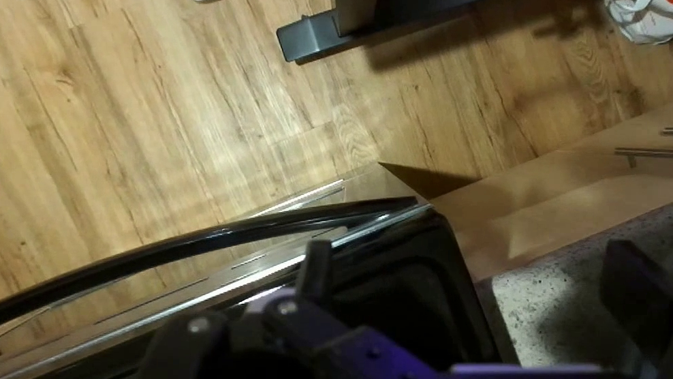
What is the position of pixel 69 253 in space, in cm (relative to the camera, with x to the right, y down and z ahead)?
(-67.0, 16.3, 131.7)

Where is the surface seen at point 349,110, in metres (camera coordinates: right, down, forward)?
(0.033, -0.197, 1.265)

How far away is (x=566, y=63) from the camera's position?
1242 millimetres

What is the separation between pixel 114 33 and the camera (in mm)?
1262

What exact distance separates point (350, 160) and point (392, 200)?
0.806m

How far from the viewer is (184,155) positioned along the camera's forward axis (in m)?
1.287

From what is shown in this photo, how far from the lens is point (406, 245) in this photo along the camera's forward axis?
0.399 meters

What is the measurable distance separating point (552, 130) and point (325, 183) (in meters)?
0.598

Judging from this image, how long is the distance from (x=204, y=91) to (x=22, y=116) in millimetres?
441

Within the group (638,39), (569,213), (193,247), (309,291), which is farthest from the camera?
(638,39)

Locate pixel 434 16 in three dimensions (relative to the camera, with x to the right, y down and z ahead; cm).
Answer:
(24.4, -42.7, 123.8)

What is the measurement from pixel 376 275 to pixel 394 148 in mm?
889

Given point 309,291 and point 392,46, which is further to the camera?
point 392,46

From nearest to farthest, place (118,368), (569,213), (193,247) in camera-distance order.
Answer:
(118,368) < (193,247) < (569,213)

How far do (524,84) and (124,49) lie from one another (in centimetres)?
98.4

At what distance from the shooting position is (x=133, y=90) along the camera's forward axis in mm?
1276

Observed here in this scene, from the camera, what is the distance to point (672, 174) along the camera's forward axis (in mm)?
639

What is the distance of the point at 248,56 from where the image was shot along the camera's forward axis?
126.0 cm

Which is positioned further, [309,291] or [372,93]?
[372,93]

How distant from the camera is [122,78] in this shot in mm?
1273

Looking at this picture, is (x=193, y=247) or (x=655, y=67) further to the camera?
(x=655, y=67)

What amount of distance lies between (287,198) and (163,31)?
49.3 centimetres

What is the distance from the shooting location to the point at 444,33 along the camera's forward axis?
124.3 cm
